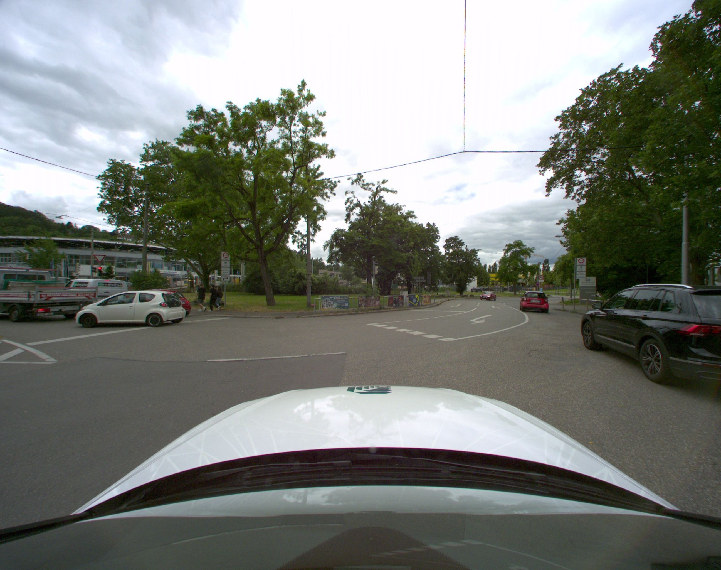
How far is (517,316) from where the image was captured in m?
14.9

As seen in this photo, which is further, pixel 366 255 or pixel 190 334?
pixel 366 255

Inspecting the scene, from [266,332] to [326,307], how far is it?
7.87m

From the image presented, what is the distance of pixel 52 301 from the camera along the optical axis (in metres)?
11.7

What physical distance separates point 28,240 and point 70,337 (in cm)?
10792

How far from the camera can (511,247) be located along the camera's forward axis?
62957mm

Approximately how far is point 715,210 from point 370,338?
16354 mm

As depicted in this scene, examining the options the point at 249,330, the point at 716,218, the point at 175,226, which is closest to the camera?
the point at 249,330

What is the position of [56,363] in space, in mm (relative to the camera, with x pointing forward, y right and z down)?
(5460, -6262, 1590)

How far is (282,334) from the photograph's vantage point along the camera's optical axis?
29.1 ft

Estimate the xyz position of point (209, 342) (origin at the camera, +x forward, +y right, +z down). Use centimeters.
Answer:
(755, -437, 163)

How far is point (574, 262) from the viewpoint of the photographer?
23.6 m

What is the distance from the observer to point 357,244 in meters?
24.1

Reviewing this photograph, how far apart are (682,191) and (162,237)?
40.0 m

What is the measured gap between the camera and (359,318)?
47.3 ft

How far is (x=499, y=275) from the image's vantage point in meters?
65.0

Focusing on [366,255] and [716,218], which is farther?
[366,255]

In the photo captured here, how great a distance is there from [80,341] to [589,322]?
13745mm

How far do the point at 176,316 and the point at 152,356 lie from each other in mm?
6438

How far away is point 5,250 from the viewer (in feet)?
228

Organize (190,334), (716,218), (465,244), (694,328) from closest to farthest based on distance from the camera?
1. (694,328)
2. (190,334)
3. (716,218)
4. (465,244)

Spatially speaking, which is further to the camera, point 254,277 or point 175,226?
point 254,277

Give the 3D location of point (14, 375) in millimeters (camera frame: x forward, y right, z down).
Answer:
(4734, -6165, 1590)
